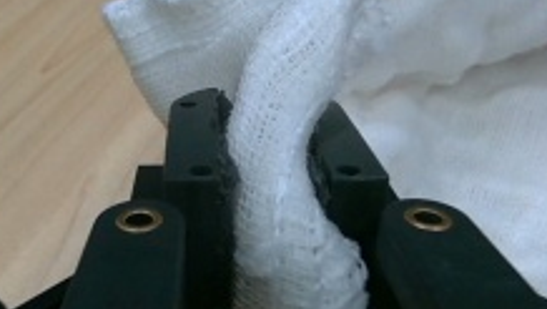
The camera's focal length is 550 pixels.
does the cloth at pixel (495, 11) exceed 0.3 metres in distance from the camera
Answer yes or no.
no
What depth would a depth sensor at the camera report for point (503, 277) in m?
It's roughly 0.068 metres from the lens.
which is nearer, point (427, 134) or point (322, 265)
Looks like point (322, 265).
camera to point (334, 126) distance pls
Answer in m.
I'd estimate 0.100 metres.
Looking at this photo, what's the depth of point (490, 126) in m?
It's roughly 0.231 metres from the lens.
